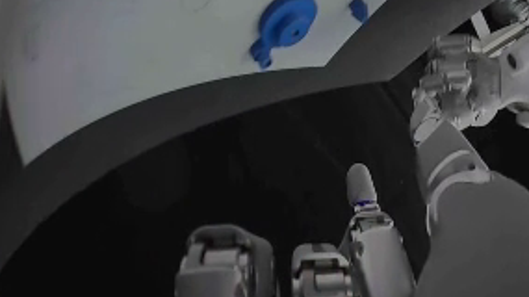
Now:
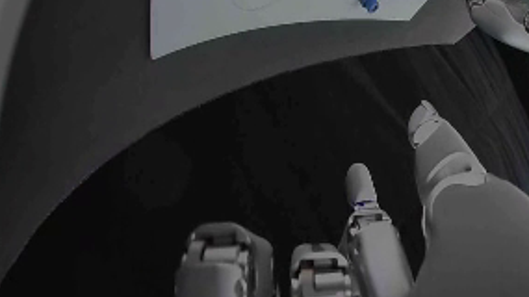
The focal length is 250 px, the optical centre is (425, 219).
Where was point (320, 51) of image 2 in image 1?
[217, 110]
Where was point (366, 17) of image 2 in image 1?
[263, 70]
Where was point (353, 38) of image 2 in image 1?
[258, 90]
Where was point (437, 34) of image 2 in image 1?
[367, 73]
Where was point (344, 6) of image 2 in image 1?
[234, 63]
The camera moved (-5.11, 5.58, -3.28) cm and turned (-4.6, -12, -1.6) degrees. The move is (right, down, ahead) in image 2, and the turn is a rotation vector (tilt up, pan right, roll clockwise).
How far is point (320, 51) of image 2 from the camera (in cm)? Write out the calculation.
Same point in image 1: (217, 110)
Lens distortion: too large to triangulate
Depth by eye ≈ 30.4 cm
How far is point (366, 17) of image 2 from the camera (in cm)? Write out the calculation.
Same point in image 1: (263, 70)
Lens distortion: too large to triangulate
Depth by eye ≈ 30.7 cm
